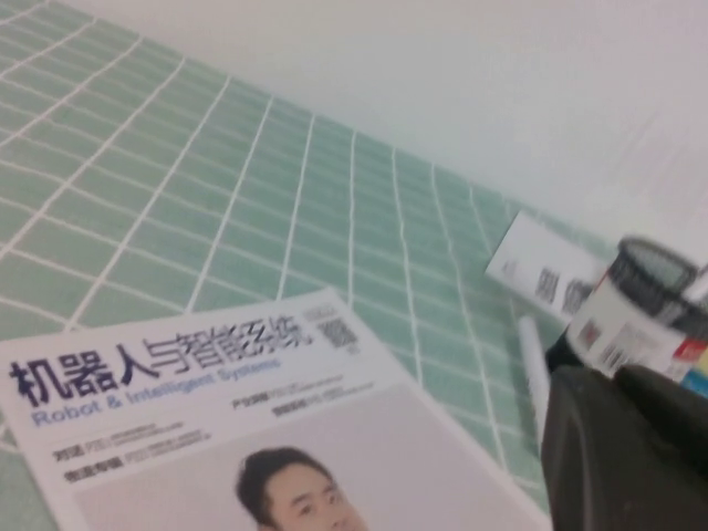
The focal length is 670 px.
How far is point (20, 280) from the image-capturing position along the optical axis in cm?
33.3

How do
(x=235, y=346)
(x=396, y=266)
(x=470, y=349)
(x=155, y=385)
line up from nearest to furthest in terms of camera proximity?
(x=155, y=385)
(x=235, y=346)
(x=470, y=349)
(x=396, y=266)

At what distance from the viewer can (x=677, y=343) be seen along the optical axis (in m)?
0.424

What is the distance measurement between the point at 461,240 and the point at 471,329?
163 millimetres

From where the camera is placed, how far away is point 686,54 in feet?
2.290

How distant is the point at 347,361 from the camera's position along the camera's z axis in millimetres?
389

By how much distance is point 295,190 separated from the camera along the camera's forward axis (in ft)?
1.868

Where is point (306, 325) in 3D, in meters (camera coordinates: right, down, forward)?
(-0.024, 0.031, 0.403)

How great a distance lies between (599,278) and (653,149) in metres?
0.173

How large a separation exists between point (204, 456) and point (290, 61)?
21.96 inches

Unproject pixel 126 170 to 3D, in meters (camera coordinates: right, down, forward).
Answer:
(-0.155, -0.073, 0.474)

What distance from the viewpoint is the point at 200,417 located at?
0.306 metres

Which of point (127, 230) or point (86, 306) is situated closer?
point (86, 306)

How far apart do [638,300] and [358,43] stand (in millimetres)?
438

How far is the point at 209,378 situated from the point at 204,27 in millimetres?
532

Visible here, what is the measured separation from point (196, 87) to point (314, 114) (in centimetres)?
14.8

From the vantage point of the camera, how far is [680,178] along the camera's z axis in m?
0.760

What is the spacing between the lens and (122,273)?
37.1 centimetres

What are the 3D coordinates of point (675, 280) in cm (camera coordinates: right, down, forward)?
(21.3, 0.4, 43.9)

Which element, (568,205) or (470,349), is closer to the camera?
(470,349)

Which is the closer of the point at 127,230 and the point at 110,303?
the point at 110,303

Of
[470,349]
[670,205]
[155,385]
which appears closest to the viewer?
[155,385]

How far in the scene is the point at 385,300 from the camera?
0.470 metres
